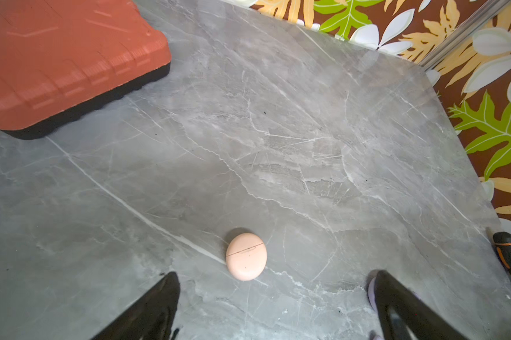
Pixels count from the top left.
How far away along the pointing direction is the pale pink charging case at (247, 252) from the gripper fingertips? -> approximately 10.6 centimeters
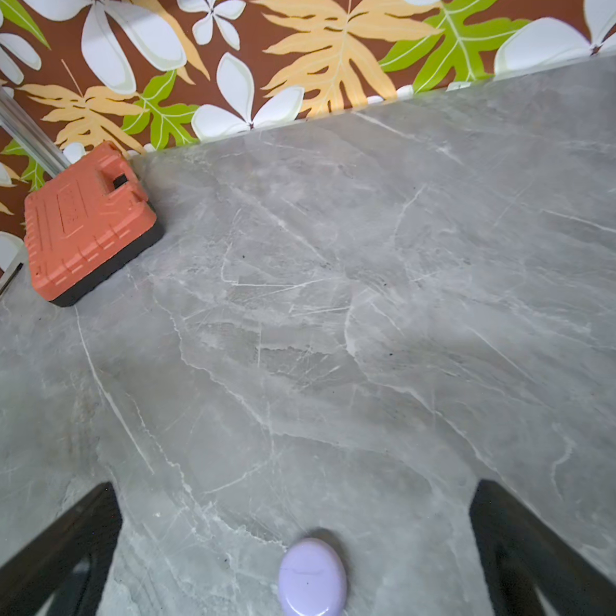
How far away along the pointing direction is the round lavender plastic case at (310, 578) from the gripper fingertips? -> approximately 7.5 centimeters
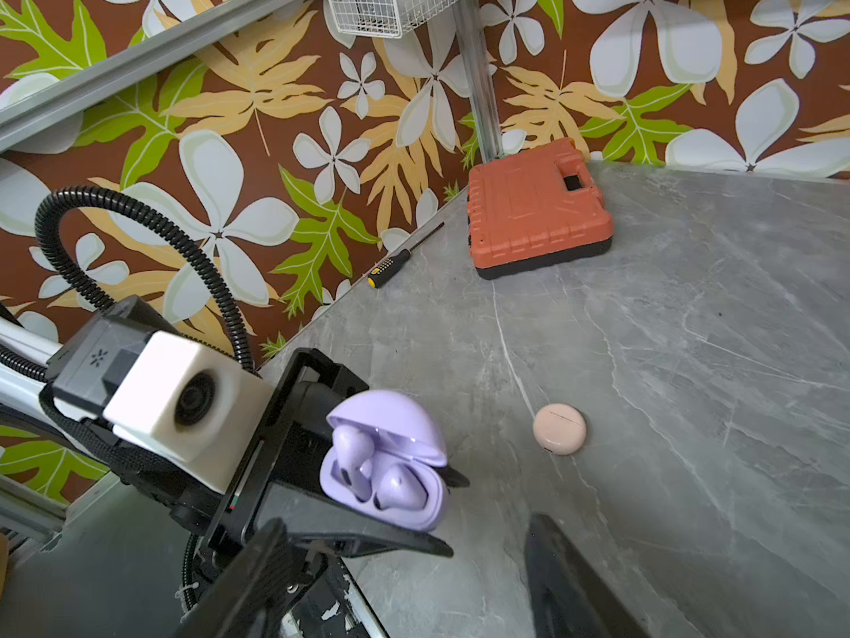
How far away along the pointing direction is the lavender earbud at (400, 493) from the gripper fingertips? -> approximately 3.0 centimeters
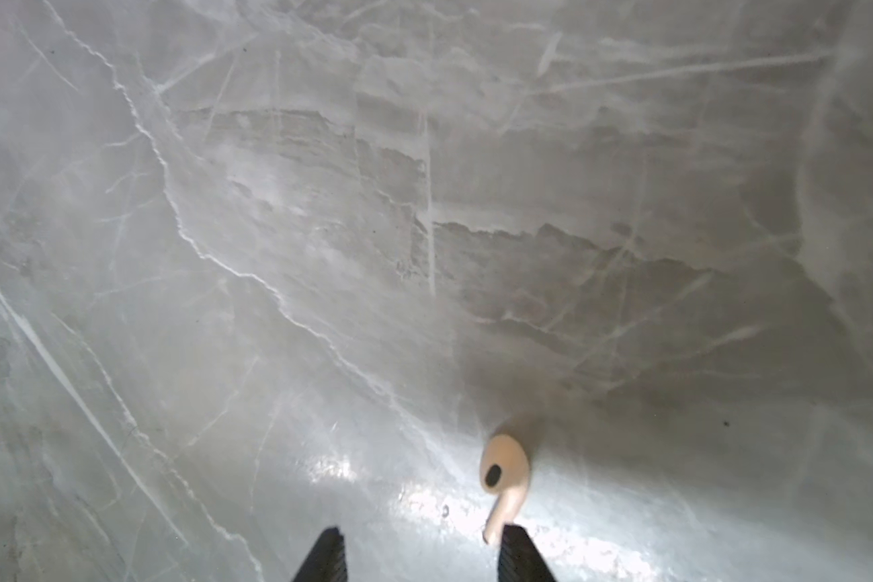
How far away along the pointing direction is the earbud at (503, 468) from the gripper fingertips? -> approximately 3.4 centimeters
